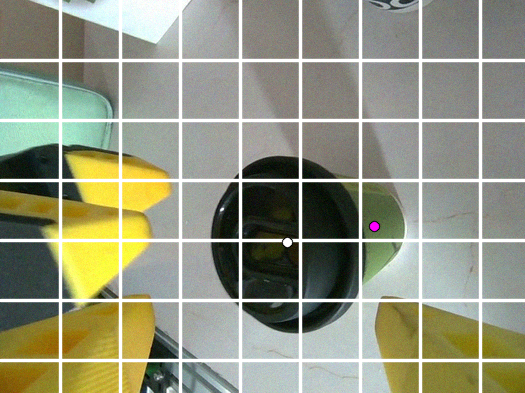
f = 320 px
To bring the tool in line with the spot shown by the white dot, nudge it right.
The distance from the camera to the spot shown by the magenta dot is 16.9 centimetres.
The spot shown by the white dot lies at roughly 14.5 centimetres from the camera.
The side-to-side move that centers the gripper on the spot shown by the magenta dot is 5.7 centimetres right.
